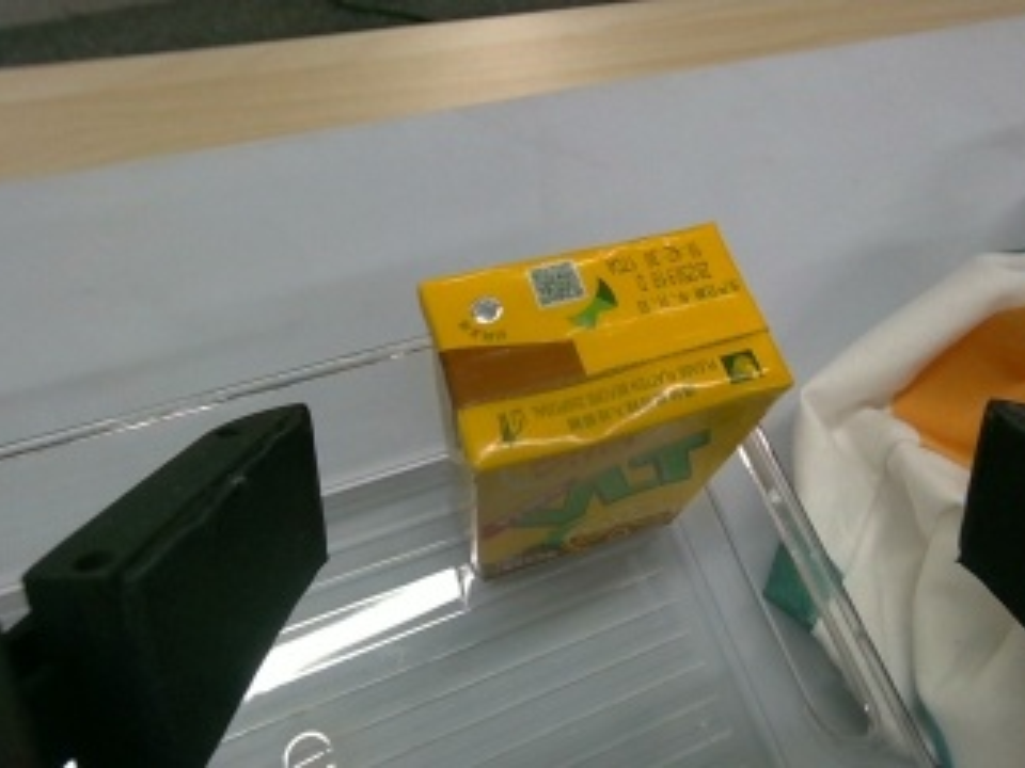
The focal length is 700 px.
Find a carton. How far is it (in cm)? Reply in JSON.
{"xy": [600, 392], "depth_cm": 13.2}
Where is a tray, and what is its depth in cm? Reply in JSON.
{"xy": [565, 673], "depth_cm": 21.4}
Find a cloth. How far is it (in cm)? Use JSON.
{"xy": [1016, 350], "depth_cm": 24.4}
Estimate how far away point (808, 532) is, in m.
0.219
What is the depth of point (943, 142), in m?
0.343
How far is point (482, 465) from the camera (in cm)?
12.5
